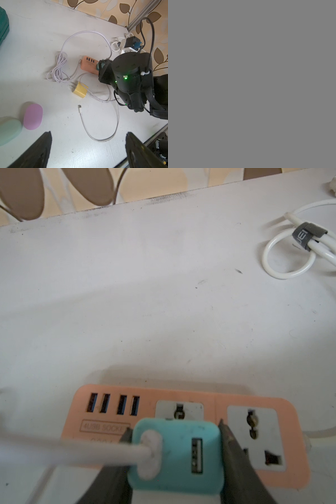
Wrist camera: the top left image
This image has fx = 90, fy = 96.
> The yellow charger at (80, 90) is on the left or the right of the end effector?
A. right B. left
B
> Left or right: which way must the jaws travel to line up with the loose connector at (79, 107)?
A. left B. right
A
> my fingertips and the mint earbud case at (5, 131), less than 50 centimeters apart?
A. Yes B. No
A
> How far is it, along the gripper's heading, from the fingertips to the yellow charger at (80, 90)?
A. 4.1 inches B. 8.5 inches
B
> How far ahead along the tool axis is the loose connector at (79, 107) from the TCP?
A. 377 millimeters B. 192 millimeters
B
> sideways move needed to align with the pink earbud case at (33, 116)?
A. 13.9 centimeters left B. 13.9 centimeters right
A
